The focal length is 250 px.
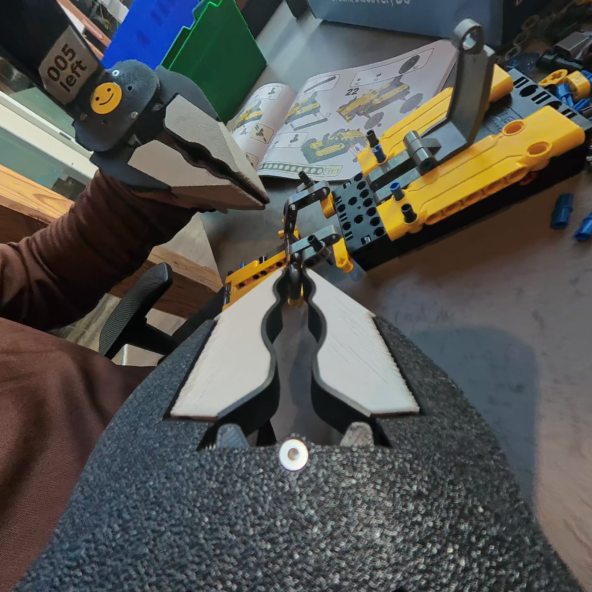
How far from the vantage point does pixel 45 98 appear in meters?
4.114

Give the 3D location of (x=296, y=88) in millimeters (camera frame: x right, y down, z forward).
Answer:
(0, -266, 319)

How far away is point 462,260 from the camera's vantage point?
12.8 centimetres

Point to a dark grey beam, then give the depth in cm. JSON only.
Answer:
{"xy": [329, 237], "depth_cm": 14.0}

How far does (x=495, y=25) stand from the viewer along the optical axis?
14.9 cm

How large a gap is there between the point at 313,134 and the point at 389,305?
19.5 cm

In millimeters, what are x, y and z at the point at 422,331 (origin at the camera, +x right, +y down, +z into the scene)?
(65, 18, 127)

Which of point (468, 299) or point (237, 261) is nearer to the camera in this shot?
point (468, 299)

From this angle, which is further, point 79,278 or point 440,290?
point 79,278

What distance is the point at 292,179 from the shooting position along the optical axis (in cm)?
25.1

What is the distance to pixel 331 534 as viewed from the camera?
0.041 m

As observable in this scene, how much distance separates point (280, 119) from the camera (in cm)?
29.9

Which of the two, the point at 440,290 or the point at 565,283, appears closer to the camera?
the point at 565,283

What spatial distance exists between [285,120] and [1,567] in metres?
0.424

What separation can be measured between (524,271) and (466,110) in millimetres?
74

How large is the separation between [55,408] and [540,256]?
14.11 inches

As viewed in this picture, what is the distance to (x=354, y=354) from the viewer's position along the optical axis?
8.1cm

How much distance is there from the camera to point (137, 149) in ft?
0.573
